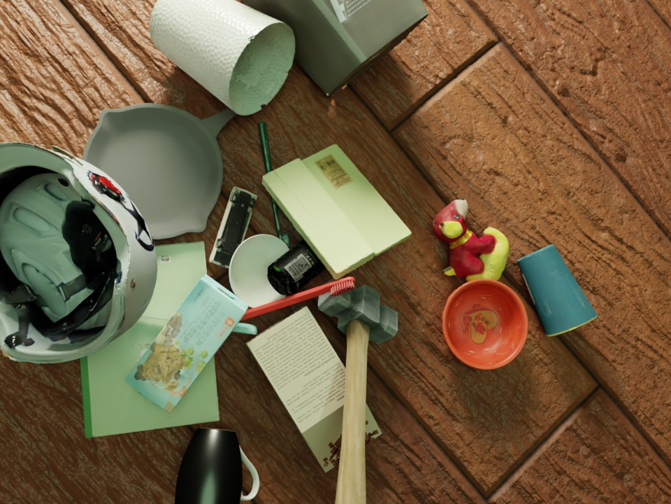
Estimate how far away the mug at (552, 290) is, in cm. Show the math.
Opposite edges: (539, 249), (573, 329)
Actual size parallel to the image plane ≈ 12.9 cm
Size in pixels = √((573 − 539)² + (329 − 249)²) = 87 px
Focal length ≈ 640 px
Depth = focal length × actual size ÷ size in pixels = 640 × 12.9 ÷ 87 = 94.9 cm
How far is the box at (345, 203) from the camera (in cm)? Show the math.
Opposite edges: (296, 159), (373, 258)
Actual size parallel to the image plane ≈ 17.5 cm
Size in pixels = √((373 − 296)² + (258 − 159)²) = 125 px
Depth = focal length × actual size ÷ size in pixels = 640 × 17.5 ÷ 125 = 89.6 cm
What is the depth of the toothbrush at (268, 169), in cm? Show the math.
Opposite edges: (259, 121), (285, 243)
Actual size parallel to the image plane ≈ 18.1 cm
Size in pixels = √((285 − 259)² + (243 − 121)²) = 125 px
Depth = focal length × actual size ÷ size in pixels = 640 × 18.1 ÷ 125 = 92.7 cm
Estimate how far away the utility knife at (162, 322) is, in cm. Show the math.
Opposite edges: (141, 319), (257, 330)
Actual size parallel to the image plane ≈ 16.0 cm
Size in pixels = √((257 − 141)² + (330 − 319)²) = 117 px
Depth = focal length × actual size ÷ size in pixels = 640 × 16.0 ÷ 117 = 87.5 cm
